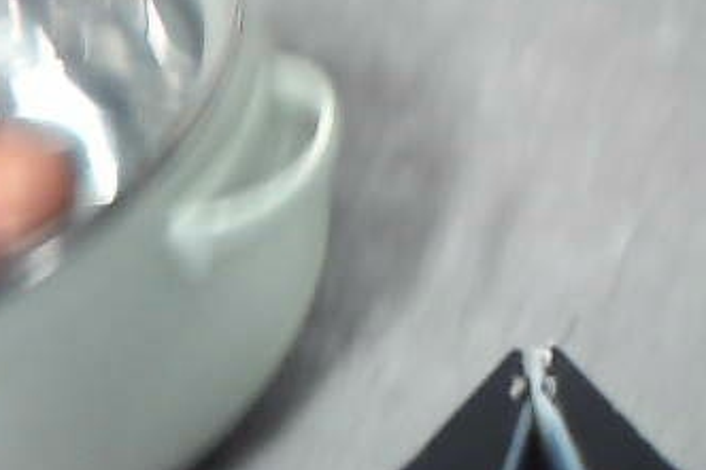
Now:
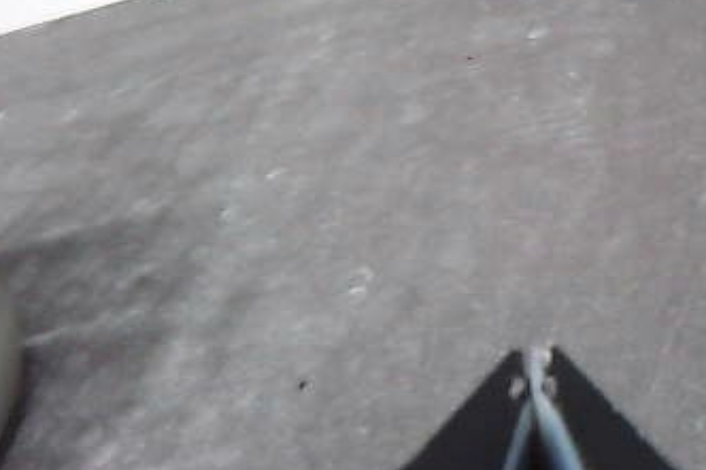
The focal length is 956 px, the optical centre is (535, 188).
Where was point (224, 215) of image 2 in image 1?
[483, 92]
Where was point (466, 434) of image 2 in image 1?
on the gripper
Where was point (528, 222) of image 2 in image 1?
out of view
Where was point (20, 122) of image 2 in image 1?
out of view
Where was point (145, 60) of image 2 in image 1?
out of view
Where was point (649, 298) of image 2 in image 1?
out of view
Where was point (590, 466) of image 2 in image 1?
on the gripper
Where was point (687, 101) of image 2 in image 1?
out of view
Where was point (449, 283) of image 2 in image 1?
out of view
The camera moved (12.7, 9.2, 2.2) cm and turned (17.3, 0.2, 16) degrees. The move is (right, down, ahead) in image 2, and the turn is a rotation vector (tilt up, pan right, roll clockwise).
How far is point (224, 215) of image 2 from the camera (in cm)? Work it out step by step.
Match in image 1: (483, 92)
Lens distortion: small
Without the rotation = (483, 92) rotated by (-17.3, -0.2, -16) degrees = (495, 399)
Shift in x = 495 - 224 = 271 px
Pixels from centre = 495 - 535 = -40 px
Depth = (focal length * move right - pixels from centre * move ahead) / shift = (956 * 12.7 - (-40) * 2.2) / 271 = (12141.2 - (-88)) / 271 = 12229.2 / 271 = 45.1 cm
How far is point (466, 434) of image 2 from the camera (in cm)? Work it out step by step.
Match in image 1: it moves with the camera, so can't triangulate
Depth ≈ 10.1 cm
